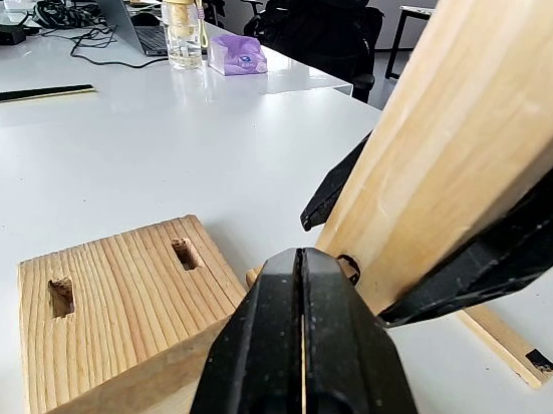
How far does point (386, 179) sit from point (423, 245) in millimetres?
21

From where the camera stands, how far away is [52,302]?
0.207 meters

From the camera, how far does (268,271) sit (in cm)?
8.1

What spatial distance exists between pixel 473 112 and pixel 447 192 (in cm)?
1.9

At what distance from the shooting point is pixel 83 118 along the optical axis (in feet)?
1.622

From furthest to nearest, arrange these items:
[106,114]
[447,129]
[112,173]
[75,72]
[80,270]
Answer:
[75,72] → [106,114] → [112,173] → [80,270] → [447,129]

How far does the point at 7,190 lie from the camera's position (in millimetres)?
337

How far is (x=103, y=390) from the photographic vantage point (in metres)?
0.101

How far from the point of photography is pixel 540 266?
0.251 ft

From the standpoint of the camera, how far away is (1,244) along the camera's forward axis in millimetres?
275

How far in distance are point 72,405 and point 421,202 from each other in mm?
124

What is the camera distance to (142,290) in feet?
0.704

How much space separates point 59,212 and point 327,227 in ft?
1.015

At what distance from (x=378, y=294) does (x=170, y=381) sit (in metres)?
0.081

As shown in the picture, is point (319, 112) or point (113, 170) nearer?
point (113, 170)

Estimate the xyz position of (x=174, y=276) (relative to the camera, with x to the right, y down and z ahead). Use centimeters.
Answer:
(-7.6, 5.2, 22.6)

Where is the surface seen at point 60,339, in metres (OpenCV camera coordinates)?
(-0.129, 0.079, 0.183)

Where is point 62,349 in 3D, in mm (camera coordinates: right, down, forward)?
(-124, 83, 178)

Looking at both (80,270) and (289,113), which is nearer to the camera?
(80,270)

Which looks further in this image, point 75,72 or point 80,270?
point 75,72

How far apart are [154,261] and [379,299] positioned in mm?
190

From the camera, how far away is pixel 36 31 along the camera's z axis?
0.890 meters

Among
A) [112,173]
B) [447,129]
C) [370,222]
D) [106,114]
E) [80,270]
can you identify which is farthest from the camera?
[106,114]
